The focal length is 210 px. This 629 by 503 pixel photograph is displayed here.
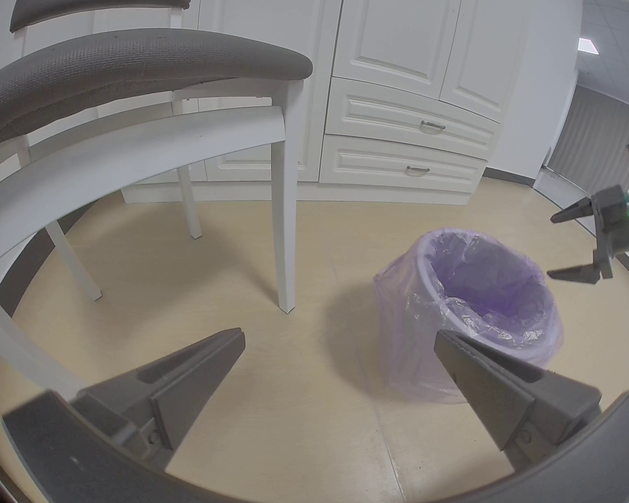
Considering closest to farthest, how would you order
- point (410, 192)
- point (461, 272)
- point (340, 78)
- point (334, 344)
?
point (461, 272) → point (334, 344) → point (340, 78) → point (410, 192)

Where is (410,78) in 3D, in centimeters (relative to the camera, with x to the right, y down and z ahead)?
(30.2, -55.7, 50.4)

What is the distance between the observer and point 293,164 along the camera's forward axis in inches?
9.60

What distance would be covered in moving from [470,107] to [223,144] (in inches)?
35.79

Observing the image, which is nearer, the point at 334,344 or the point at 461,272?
the point at 461,272

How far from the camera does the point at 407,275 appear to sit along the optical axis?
0.249 meters

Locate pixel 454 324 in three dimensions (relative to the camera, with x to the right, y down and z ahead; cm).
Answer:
(13.7, 7.7, 18.1)

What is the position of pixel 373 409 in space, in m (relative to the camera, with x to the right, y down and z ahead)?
(0.094, 0.275, 0.312)

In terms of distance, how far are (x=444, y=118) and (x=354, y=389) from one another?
876 millimetres

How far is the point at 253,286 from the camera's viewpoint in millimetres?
493

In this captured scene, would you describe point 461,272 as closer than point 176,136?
No

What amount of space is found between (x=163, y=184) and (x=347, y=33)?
79.3cm

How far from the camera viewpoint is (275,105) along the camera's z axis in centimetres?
19.7

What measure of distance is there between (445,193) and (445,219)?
0.152 meters

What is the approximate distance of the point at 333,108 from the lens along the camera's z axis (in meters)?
0.565

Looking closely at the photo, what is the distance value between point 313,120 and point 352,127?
13.0cm

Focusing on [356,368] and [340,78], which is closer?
[356,368]

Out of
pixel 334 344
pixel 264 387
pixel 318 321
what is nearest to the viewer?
pixel 264 387

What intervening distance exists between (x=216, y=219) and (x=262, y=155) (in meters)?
0.263

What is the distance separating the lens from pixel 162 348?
0.355 m

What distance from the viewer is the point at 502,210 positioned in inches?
37.30

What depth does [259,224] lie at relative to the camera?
67.2cm

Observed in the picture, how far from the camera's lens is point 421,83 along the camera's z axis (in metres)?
0.515
